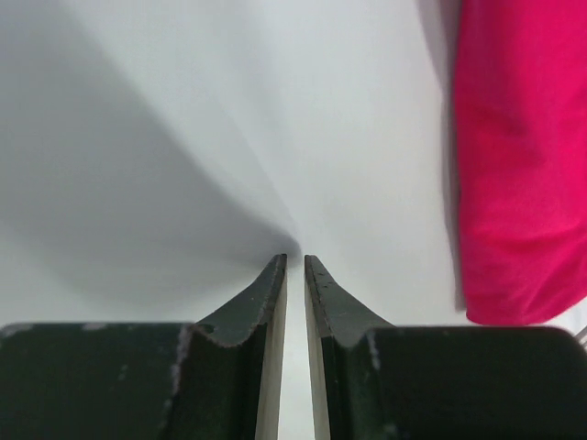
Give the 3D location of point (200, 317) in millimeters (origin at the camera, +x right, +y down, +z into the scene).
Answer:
(-41, 40, 151)

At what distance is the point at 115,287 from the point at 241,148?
0.069m

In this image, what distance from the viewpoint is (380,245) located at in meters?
0.175

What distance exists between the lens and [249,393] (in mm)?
60

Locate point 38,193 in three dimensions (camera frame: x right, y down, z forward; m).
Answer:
(-0.079, -0.009, 0.109)

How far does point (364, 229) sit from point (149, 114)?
0.336 ft

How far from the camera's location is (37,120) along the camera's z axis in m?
0.101

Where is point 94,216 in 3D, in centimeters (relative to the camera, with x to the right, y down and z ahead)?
(-6.7, -0.2, 11.8)

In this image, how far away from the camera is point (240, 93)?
0.395ft

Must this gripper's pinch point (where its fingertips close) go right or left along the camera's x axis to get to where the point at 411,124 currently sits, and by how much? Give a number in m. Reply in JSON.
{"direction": "right", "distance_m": 0.050}

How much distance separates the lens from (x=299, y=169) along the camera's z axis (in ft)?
0.463

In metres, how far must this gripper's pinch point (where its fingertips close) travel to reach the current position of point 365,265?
0.044

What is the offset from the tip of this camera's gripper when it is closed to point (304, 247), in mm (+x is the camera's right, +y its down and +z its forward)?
(4, -6, 8)

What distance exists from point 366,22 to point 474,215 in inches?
4.00

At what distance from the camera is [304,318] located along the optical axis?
0.176 metres

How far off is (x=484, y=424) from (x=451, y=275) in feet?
0.637

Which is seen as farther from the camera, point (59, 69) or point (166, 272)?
point (166, 272)

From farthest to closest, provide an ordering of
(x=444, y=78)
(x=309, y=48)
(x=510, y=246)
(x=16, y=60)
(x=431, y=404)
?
1. (x=510, y=246)
2. (x=444, y=78)
3. (x=309, y=48)
4. (x=16, y=60)
5. (x=431, y=404)

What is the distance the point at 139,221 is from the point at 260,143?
5.1 centimetres

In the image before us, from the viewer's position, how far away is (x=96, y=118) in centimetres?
10.7

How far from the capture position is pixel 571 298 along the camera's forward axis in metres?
0.202

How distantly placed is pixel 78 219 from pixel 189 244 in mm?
37

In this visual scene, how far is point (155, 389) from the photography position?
3.1 cm

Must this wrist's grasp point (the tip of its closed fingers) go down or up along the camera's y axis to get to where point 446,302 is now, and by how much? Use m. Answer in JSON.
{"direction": "down", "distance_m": 0.032}

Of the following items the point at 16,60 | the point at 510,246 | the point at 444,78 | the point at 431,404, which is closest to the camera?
the point at 431,404

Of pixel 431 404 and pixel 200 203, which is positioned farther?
pixel 200 203

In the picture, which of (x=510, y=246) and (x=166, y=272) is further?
(x=510, y=246)
